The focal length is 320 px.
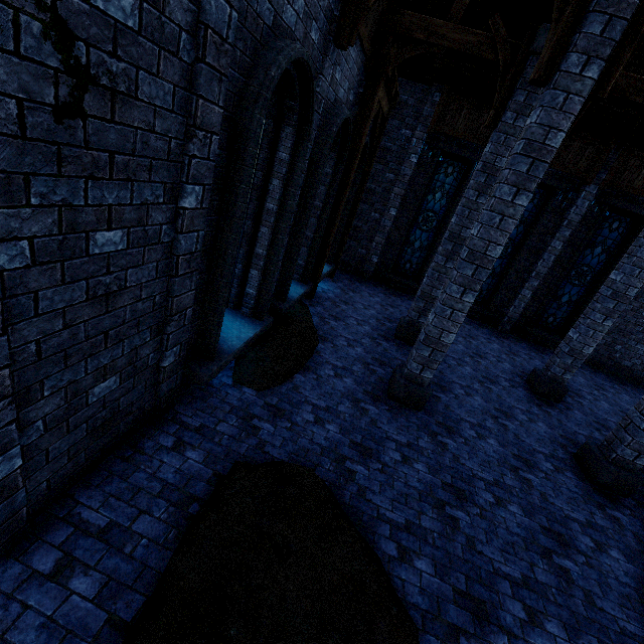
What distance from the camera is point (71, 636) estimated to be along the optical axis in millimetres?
2406

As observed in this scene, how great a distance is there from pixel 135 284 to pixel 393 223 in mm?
11550

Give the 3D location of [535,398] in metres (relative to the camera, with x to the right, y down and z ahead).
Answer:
(5.68, 2.05, 8.55)

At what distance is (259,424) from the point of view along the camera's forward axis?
4809 millimetres

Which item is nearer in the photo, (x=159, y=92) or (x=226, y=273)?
(x=159, y=92)

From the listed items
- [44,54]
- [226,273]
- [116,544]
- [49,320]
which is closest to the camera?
[44,54]

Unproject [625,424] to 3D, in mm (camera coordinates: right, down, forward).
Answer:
(5539, 1865, 5879)

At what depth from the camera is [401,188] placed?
1220cm

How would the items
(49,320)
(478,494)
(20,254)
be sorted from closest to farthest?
(20,254)
(49,320)
(478,494)

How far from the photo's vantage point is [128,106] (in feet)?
7.44

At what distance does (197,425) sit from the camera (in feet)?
14.6

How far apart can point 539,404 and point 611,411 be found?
3032mm

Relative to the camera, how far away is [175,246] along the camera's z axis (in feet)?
10.9

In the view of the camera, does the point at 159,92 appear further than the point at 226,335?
No

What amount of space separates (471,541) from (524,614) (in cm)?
78

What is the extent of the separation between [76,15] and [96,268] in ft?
5.04

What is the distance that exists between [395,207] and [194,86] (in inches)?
425

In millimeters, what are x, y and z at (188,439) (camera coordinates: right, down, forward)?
(-1742, 1532, 4207)

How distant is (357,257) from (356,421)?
922 centimetres

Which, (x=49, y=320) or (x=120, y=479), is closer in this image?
(x=49, y=320)

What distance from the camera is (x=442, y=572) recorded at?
3.70 meters

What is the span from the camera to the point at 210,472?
12.8 ft

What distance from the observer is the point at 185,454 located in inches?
158
